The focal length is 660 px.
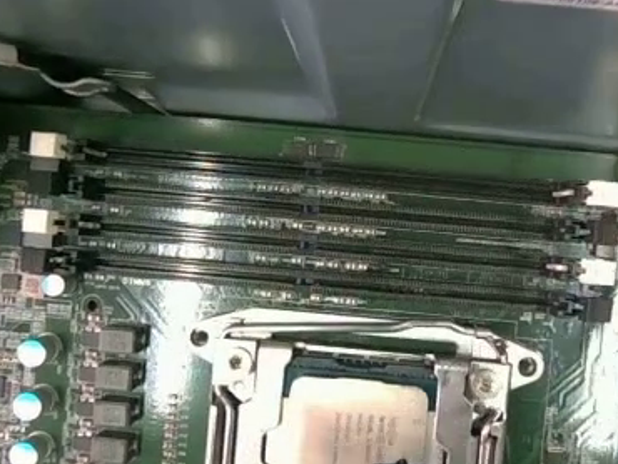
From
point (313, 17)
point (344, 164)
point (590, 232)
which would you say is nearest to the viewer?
point (313, 17)

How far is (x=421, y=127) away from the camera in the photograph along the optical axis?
18.4 cm

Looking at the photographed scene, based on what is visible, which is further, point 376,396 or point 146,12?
point 376,396

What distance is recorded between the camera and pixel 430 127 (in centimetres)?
18.3

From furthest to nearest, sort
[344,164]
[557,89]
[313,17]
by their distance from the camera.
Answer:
[344,164] → [557,89] → [313,17]

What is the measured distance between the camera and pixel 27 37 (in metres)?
0.150

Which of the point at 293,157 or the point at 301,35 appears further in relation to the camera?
the point at 293,157

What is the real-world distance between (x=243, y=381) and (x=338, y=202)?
58mm

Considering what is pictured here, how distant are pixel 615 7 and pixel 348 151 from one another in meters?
0.110

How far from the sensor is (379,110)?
0.557 ft

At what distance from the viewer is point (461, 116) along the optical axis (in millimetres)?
167

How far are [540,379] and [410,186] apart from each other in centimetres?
6.8

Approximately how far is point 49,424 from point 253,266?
7.6 cm

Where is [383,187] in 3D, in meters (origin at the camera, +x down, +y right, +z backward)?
(-0.013, 0.022, -0.189)

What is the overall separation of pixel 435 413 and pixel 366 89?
9.2cm

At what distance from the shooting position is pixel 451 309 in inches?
7.36

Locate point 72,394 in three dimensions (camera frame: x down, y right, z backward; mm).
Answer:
(48, -69, -200)

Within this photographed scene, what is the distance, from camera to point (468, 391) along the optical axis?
0.598 ft

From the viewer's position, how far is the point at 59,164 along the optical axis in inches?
7.30

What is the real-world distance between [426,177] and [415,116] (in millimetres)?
23

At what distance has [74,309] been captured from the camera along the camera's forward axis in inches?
7.87

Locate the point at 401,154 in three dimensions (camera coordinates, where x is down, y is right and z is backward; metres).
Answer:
(-0.022, 0.027, -0.189)

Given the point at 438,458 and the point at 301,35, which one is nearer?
the point at 301,35
